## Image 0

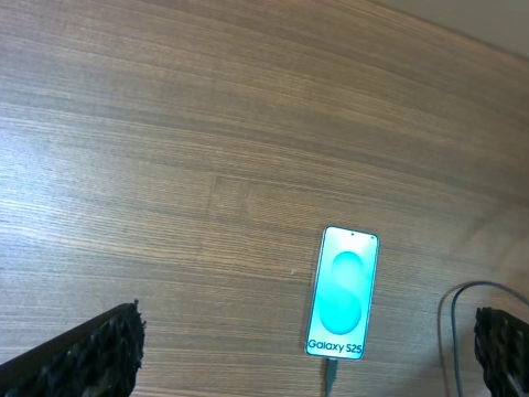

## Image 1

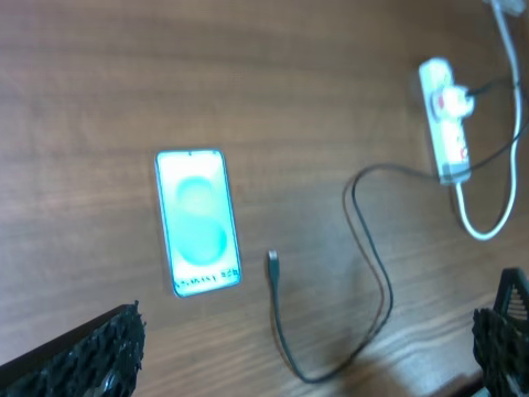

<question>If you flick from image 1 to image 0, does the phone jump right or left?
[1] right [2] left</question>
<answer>1</answer>
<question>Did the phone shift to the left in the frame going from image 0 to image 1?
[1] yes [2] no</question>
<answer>1</answer>
